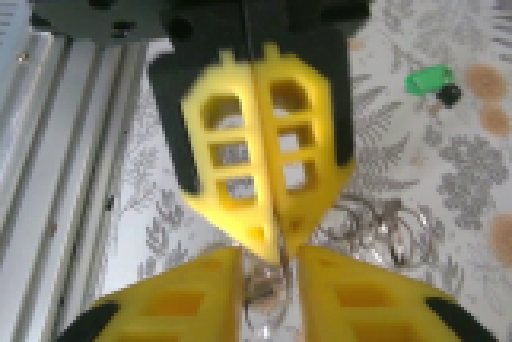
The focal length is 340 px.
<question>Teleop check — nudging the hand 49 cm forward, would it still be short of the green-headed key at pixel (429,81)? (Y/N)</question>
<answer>N</answer>
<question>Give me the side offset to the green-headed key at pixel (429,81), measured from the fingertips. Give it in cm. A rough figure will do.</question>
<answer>Should be 15 cm right.</answer>
